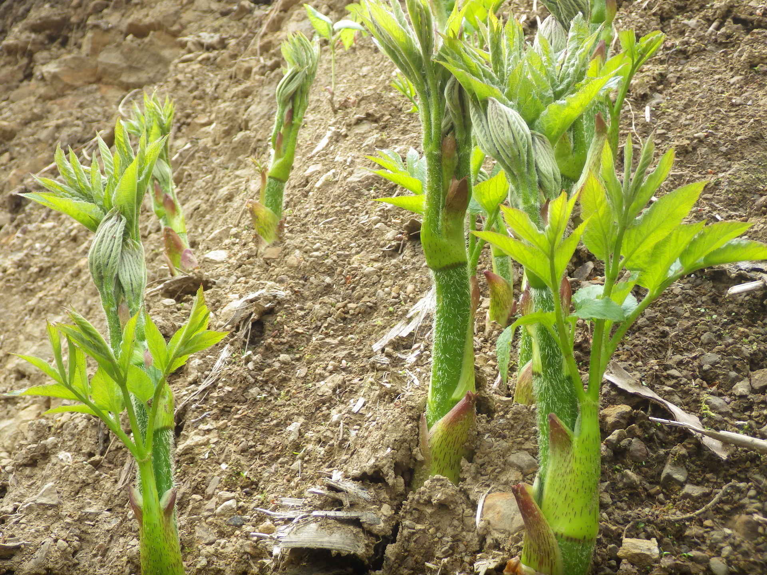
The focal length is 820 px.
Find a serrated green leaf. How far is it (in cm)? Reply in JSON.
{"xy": [659, 220], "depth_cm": 44.0}
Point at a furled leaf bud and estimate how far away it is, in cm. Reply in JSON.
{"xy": [106, 250], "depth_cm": 55.8}
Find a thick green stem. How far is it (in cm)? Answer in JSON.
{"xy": [549, 380], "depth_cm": 47.5}
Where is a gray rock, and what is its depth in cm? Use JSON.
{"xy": [502, 513], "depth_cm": 50.6}
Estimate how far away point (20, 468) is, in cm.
73.4
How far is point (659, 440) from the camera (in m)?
0.535
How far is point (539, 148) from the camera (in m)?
0.473
